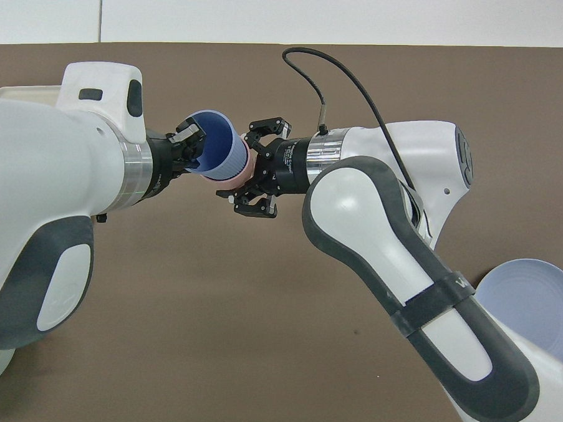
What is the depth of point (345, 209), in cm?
37.3
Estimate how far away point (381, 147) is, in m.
0.46
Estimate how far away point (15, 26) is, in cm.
91.5
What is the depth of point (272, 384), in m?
0.82
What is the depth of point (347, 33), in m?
0.91
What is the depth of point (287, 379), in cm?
82.1
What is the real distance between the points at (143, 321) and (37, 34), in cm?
65.0
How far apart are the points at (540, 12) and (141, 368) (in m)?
1.11
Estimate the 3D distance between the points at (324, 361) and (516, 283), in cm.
40.7
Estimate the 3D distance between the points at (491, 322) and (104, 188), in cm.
31.4
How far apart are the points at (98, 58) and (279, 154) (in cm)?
56.6
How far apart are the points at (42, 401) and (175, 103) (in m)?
0.64
